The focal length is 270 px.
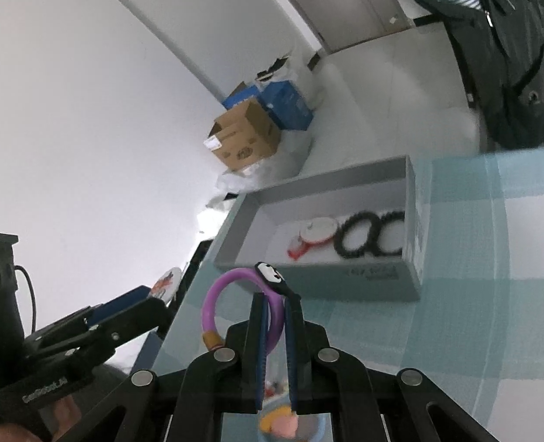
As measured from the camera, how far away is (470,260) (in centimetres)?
16.2

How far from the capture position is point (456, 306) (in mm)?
151

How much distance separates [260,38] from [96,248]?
5.473ft

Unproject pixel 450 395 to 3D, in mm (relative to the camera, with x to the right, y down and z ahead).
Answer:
(113, 109, 115)

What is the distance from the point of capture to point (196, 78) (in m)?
1.189

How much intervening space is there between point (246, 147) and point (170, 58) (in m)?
0.617

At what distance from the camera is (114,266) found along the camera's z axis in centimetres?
90.8

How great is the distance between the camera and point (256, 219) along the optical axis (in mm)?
307

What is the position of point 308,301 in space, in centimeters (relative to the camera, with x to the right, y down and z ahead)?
(3.3, 7.4, 23.8)

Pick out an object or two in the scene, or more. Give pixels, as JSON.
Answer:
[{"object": "purple bracelet", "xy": [213, 299]}]

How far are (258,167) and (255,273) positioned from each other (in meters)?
1.051

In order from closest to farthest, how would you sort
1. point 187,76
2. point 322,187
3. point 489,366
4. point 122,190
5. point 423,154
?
point 489,366
point 322,187
point 423,154
point 122,190
point 187,76

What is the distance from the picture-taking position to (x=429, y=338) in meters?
0.150

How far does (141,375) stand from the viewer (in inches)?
2.48

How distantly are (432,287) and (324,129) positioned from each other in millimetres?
1226

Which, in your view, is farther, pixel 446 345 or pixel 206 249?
pixel 206 249

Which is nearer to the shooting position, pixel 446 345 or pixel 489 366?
pixel 489 366

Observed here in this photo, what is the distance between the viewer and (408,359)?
15.0cm
